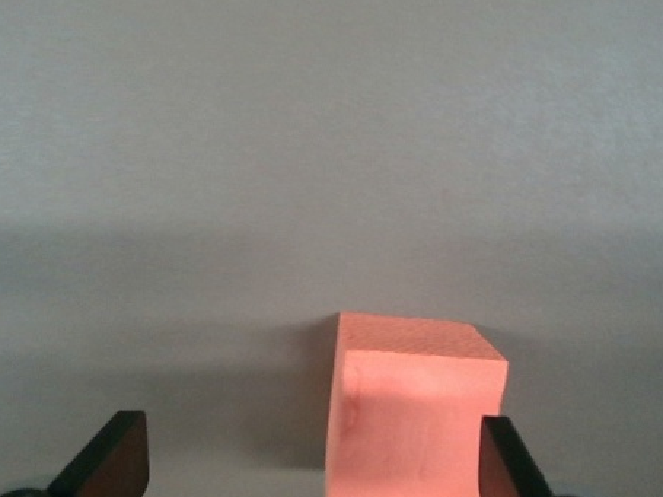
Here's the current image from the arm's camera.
[request] Give the depth of the orange block relative to the camera.
A. 39 cm
B. 5 cm
C. 19 cm
D. 10 cm
[reply] C
[request] Is the orange block sitting left or right of the fingertips?
A. right
B. left
[reply] A
